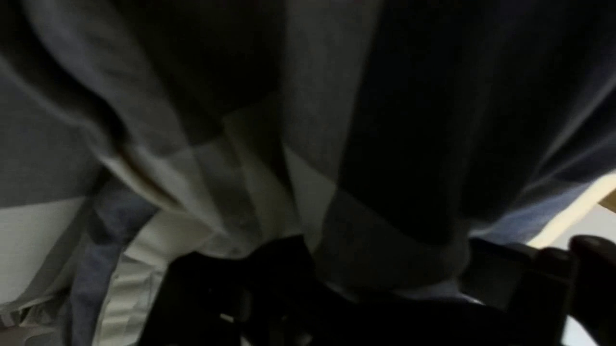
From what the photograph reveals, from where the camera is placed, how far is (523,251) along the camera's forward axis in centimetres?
11.7

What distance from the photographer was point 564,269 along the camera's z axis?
97mm
